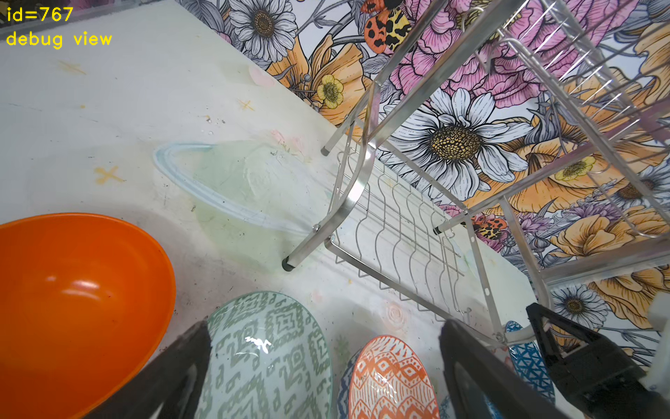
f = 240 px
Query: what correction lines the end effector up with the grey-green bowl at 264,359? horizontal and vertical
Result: 5.6 cm to the left / 13.3 cm down
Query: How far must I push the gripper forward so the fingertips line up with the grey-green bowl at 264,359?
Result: 7.4 cm
